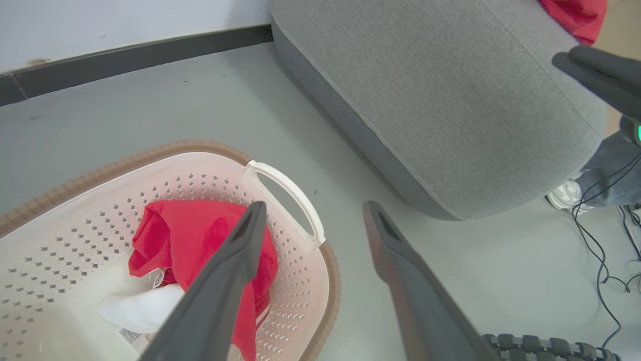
For the log: distance between point (111, 197) and point (562, 307)? (Unit: millimeters) No need to be exact. Number only. 983
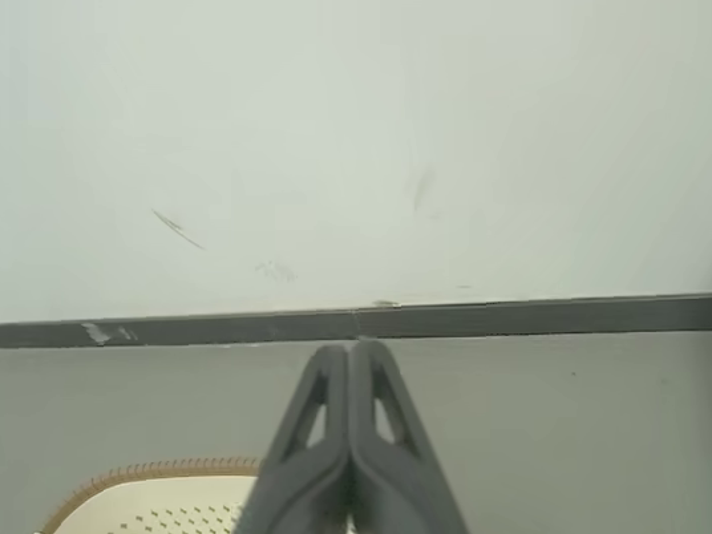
For the log: distance between point (435, 213) and point (290, 32)? (Unit: millimeters) No need to be exact. Number only. 184
